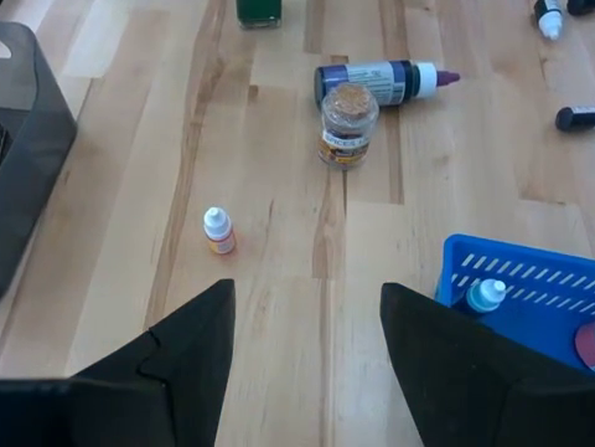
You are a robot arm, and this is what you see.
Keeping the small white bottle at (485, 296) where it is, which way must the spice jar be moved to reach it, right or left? right
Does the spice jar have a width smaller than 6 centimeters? Yep.
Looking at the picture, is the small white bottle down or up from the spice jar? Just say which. down
